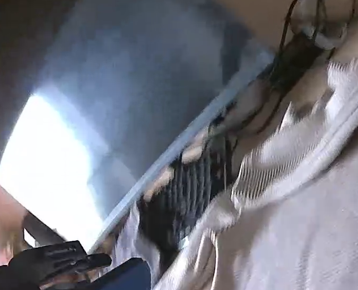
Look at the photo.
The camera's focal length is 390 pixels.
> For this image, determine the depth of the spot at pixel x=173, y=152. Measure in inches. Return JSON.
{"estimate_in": 23.9}
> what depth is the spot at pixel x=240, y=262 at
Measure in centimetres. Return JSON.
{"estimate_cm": 38.4}
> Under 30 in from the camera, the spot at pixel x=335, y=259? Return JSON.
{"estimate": true}
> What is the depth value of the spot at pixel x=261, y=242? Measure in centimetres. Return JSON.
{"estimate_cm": 37.5}
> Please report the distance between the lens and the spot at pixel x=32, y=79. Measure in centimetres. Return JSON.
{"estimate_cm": 65.0}
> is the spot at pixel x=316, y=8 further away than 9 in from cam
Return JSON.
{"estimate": true}
